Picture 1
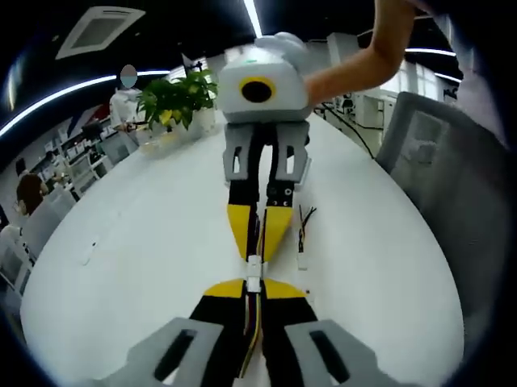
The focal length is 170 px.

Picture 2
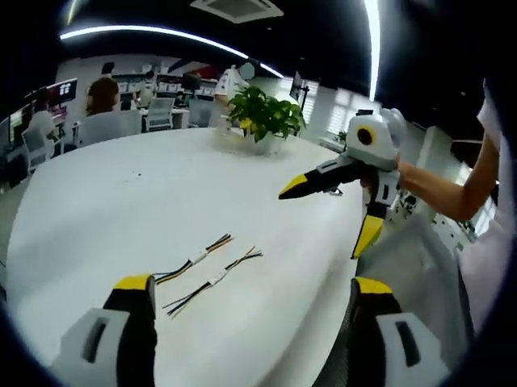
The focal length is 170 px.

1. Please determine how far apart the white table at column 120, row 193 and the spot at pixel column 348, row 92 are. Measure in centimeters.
approximately 603.3 centimetres
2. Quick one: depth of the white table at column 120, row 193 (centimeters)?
approximately 32.3 centimetres
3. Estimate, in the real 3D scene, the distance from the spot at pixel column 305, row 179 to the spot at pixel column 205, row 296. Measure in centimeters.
approximately 21.6 centimetres
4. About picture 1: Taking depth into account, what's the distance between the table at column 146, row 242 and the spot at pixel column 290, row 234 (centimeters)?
approximately 21.4 centimetres
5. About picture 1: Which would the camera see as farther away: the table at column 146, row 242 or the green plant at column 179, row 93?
the green plant
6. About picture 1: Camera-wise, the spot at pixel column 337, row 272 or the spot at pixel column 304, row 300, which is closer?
the spot at pixel column 304, row 300
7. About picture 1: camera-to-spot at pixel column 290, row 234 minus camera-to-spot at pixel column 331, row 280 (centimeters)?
approximately 5.6 centimetres
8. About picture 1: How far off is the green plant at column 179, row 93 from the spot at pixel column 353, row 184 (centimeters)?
approximately 64.1 centimetres
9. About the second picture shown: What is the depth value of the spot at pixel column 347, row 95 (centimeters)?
approximately 410.3 centimetres
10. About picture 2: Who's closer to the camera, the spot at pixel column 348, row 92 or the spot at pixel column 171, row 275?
the spot at pixel column 171, row 275
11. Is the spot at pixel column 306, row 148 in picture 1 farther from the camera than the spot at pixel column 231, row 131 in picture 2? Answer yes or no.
no
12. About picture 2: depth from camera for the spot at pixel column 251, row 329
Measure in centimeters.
approximately 16.7 centimetres
